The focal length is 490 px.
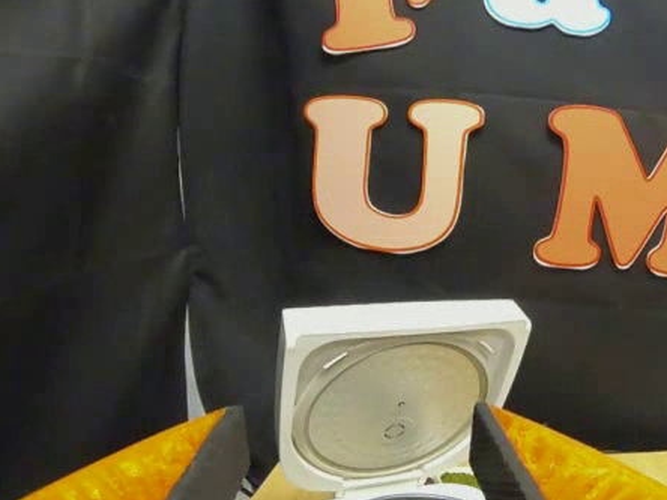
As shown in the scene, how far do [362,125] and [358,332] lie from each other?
56.9 centimetres

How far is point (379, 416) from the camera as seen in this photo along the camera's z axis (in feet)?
1.386

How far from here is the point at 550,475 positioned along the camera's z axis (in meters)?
0.101

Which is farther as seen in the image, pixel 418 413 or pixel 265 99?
pixel 265 99

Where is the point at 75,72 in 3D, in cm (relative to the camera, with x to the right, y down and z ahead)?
(-42.8, -31.8, 65.6)

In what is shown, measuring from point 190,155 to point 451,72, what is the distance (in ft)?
1.848

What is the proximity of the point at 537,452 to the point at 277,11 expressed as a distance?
0.995m

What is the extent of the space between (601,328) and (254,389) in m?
0.750

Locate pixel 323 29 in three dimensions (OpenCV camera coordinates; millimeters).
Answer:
(-24, -472, 820)

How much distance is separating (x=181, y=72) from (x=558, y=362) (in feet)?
3.260

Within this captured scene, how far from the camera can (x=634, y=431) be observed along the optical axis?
2.401 feet

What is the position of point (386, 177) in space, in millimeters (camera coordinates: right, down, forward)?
(94, -144, 833)

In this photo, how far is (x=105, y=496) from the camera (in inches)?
3.64

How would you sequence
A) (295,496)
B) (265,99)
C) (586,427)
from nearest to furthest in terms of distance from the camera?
(295,496), (586,427), (265,99)

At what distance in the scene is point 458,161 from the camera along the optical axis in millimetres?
772

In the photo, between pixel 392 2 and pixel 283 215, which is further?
pixel 283 215

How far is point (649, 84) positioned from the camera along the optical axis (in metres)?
0.627

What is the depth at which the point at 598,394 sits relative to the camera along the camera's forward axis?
736 millimetres

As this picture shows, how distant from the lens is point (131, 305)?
0.847 metres

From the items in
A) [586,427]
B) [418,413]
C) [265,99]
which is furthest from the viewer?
[265,99]

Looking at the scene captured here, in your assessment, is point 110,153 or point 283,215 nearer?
point 110,153

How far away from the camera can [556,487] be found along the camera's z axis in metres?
0.095

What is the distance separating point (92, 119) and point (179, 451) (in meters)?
0.762
